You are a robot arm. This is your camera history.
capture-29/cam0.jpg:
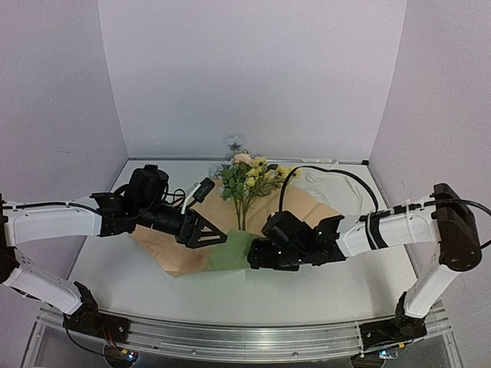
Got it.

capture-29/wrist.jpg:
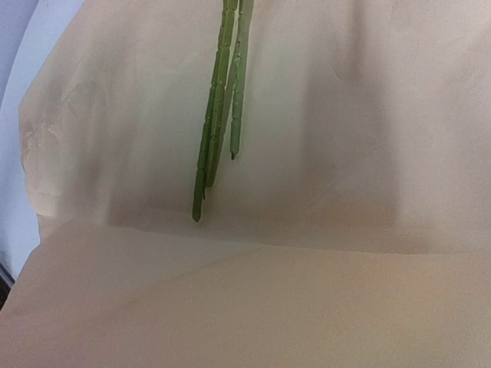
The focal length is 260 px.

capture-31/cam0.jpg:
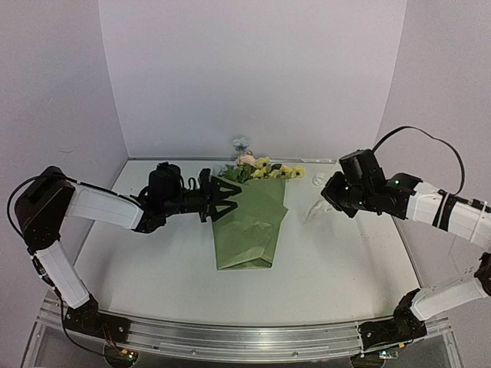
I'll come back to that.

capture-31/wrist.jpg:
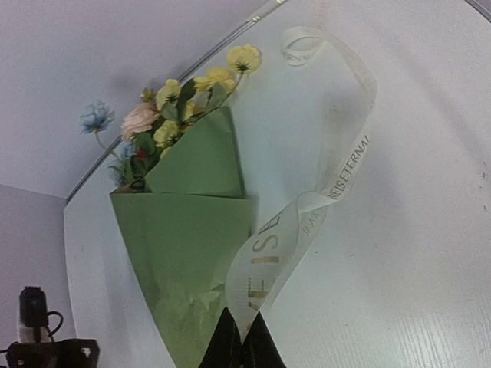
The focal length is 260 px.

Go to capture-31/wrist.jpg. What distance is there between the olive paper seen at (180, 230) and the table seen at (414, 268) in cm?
Around 28.2 centimetres.
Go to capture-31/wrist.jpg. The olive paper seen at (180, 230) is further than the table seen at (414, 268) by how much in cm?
The gap is 11.9 centimetres.
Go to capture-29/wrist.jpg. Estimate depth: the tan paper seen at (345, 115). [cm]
14.4 centimetres or so.
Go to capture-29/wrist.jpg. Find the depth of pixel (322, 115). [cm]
The depth is 14.9 centimetres.
